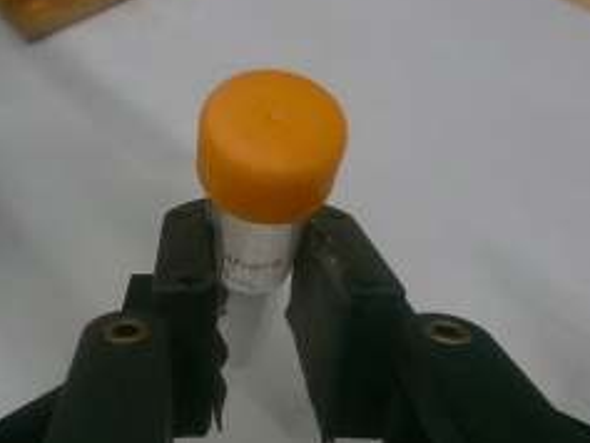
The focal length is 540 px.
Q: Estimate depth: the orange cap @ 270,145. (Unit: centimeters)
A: 6.0 cm
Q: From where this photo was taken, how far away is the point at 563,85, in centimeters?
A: 35.6 cm
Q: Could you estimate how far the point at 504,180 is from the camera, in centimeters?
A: 30.2 cm
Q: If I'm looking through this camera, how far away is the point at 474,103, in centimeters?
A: 33.6 cm
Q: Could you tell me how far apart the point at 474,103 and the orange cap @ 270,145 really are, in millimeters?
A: 301 mm
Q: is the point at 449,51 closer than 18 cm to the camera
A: no
